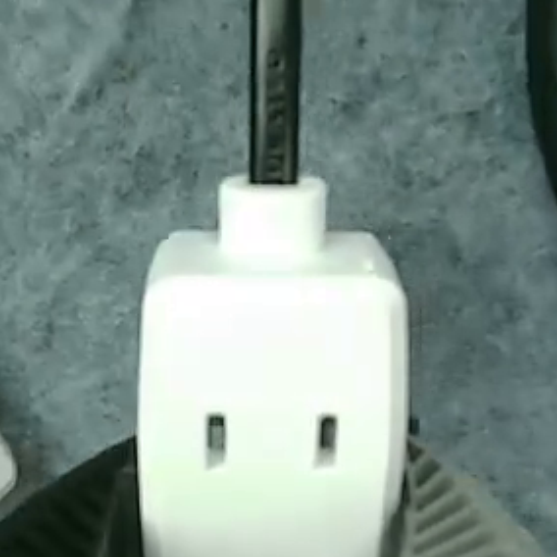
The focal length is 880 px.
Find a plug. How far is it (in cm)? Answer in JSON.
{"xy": [275, 314], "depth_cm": 9.8}
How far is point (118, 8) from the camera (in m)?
0.12
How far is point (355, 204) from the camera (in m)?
0.13
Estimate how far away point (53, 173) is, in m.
0.13
